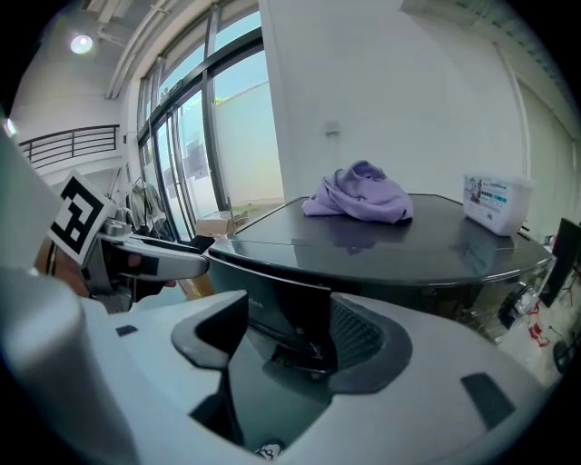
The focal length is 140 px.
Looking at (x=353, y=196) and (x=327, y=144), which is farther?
(x=327, y=144)

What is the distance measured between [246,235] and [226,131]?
154.6 centimetres

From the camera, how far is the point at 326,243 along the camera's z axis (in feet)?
0.562

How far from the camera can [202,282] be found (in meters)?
0.835

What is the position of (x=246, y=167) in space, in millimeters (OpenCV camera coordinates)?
(-450, -594, 1261)

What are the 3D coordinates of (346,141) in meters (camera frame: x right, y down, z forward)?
(0.332, -0.523, 0.718)

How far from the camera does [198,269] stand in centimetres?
13.0

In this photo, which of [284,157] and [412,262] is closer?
[412,262]

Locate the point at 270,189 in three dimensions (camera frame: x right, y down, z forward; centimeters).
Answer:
(-20.4, -35.7, 125.3)

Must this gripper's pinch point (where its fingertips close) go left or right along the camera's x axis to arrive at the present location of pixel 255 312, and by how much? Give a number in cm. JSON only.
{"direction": "left", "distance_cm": 4.1}

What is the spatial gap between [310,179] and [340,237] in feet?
2.515

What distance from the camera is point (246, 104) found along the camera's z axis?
1034 millimetres

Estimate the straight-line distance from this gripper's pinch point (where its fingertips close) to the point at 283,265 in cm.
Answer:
3.7

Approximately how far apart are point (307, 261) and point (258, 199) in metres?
1.288

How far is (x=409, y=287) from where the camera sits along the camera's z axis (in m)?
0.085

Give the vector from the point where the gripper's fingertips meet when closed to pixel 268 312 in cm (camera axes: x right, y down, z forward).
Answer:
(-2.1, 5.0, 4.0)

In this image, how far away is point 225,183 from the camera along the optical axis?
142.5 centimetres

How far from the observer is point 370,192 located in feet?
0.755

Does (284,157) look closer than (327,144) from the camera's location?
No

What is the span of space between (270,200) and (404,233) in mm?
1217

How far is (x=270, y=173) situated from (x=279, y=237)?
1122 mm

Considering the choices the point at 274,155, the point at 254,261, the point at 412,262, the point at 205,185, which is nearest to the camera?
the point at 412,262

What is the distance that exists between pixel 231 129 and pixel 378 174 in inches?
60.30

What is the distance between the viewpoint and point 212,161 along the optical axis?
1338 millimetres

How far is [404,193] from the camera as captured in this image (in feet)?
0.630

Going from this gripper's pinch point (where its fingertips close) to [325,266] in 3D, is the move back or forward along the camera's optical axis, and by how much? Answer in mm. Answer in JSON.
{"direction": "forward", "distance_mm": 22}

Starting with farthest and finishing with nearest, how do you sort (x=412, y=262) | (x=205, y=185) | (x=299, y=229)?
(x=205, y=185) → (x=299, y=229) → (x=412, y=262)
